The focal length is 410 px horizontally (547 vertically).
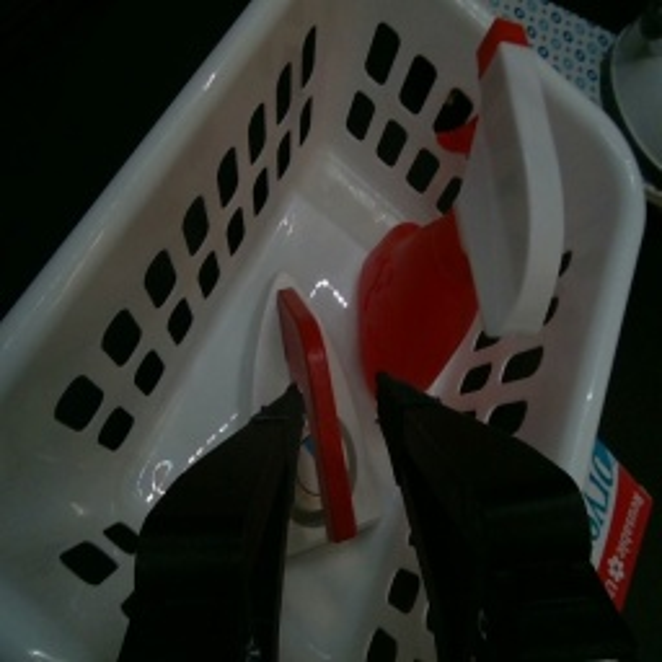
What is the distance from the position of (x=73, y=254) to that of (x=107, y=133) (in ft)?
0.512

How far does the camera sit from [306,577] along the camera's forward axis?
0.746 ft

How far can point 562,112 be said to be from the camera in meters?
0.209

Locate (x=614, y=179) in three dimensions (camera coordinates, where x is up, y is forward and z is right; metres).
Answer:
(0.059, 0.204, 0.143)

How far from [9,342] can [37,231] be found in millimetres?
142

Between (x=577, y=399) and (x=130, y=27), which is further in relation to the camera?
(x=130, y=27)

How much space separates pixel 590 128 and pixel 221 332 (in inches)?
8.56

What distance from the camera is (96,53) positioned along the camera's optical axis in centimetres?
26.7

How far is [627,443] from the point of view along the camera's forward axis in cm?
27.0

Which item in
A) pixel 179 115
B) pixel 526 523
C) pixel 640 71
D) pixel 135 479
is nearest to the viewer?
pixel 526 523

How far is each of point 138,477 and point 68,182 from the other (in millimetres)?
143

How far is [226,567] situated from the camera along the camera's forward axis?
0.227 ft

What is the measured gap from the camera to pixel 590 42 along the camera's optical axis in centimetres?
33.9

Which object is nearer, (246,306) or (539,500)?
(539,500)

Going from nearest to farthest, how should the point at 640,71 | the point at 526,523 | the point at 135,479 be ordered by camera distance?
the point at 526,523 < the point at 135,479 < the point at 640,71

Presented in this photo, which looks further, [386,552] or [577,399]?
[386,552]

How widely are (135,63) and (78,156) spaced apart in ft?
0.206

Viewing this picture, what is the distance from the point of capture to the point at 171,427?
226mm

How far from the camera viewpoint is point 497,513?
72 mm

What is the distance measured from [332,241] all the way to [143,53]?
0.161 m

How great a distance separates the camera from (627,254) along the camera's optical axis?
0.187 m

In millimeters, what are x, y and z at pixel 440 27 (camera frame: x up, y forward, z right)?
(128, 224, 60)

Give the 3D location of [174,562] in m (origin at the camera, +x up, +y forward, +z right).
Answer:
(-0.029, 0.069, -0.027)
